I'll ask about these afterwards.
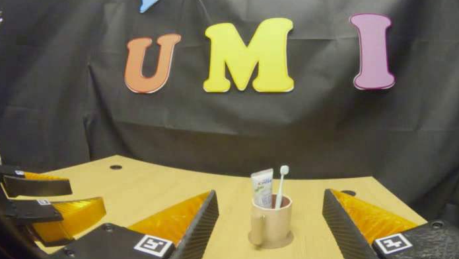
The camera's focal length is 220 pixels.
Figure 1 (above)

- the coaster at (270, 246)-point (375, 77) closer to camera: coaster at (270, 246)
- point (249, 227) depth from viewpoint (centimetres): 44.3
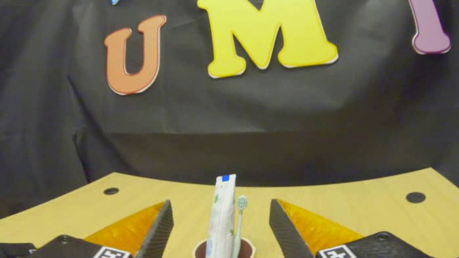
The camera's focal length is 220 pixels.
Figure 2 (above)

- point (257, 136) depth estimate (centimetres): 54.5
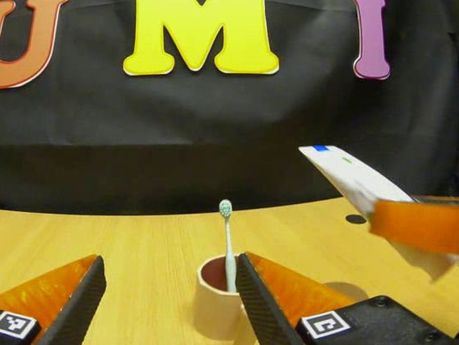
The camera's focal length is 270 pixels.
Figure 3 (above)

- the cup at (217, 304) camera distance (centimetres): 21.1
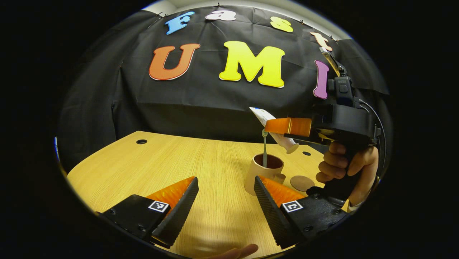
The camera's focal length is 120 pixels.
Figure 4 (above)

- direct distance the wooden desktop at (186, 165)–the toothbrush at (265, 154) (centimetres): 22.2
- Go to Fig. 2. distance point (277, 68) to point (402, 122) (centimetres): 37.0
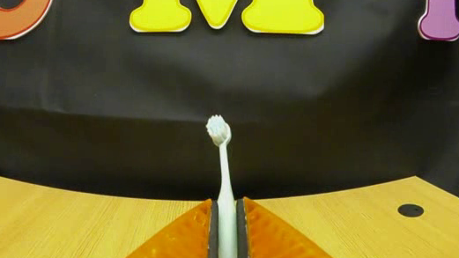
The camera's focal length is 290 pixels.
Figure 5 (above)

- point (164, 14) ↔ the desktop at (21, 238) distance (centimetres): 45.2
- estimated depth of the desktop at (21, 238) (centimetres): 28.8
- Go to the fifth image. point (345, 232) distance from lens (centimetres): 38.0
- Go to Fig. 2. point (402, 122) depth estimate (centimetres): 39.8
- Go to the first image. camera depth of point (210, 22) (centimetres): 80.3
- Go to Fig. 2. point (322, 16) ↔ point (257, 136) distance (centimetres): 39.8
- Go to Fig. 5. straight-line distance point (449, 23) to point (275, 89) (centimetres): 44.2
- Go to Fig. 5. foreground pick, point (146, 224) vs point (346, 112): point (146, 224)
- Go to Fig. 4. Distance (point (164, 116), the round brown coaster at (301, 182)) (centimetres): 65.4
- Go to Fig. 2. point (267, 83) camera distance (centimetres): 51.7
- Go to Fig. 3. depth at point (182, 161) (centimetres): 53.5
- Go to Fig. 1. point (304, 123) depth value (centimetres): 68.7
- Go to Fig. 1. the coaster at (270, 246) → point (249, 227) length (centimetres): 8.4
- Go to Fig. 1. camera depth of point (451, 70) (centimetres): 40.0
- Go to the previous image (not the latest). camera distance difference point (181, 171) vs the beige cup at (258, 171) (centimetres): 7.0
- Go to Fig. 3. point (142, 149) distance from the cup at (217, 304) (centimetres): 38.5
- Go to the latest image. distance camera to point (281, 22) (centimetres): 41.9
